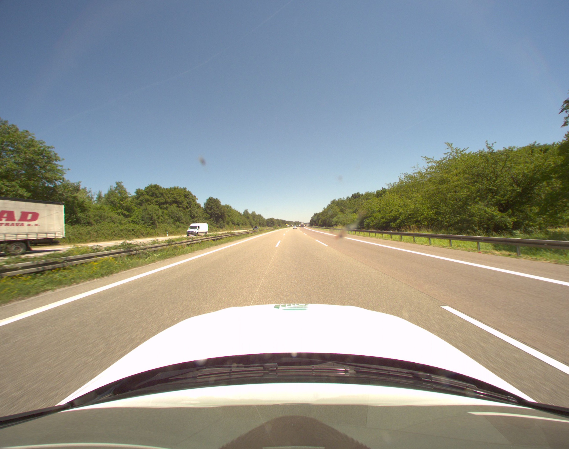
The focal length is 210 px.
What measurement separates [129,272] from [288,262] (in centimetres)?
580

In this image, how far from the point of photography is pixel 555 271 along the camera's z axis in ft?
20.7

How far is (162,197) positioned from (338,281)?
67030 millimetres

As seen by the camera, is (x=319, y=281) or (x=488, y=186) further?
(x=488, y=186)

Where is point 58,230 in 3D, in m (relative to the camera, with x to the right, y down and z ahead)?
(-18.86, 0.60, 17.46)

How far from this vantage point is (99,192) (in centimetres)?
3849

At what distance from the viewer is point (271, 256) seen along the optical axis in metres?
10.7

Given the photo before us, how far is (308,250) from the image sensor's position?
1333cm

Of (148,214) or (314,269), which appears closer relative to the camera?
(314,269)

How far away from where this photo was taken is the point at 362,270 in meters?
6.93

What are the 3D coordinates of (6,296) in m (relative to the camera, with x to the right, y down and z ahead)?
(-6.48, 1.66, 4.89)

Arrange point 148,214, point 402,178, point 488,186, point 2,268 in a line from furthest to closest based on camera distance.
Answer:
point 148,214 → point 402,178 → point 488,186 → point 2,268

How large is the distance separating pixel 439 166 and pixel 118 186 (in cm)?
5999

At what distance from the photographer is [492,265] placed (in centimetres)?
738

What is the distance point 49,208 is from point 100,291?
60.5 ft

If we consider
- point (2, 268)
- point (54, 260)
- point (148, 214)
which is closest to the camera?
point (2, 268)

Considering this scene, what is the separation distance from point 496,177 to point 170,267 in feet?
88.2

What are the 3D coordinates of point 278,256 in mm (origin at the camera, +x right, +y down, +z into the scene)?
(-505, 1646, 10724)

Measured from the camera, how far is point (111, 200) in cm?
4023

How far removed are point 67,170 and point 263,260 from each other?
37.4 meters

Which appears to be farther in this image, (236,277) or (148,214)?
(148,214)

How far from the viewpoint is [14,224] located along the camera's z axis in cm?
1467

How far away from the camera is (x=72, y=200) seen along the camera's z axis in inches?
1194
